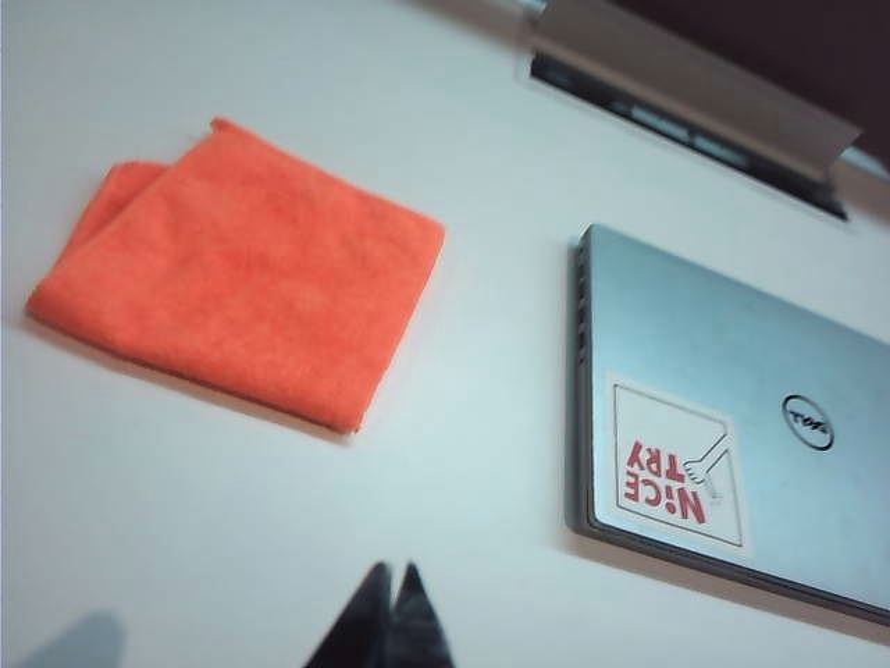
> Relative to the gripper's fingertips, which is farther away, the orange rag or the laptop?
the laptop
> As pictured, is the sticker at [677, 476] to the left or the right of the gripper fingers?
right
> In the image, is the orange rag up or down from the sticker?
up
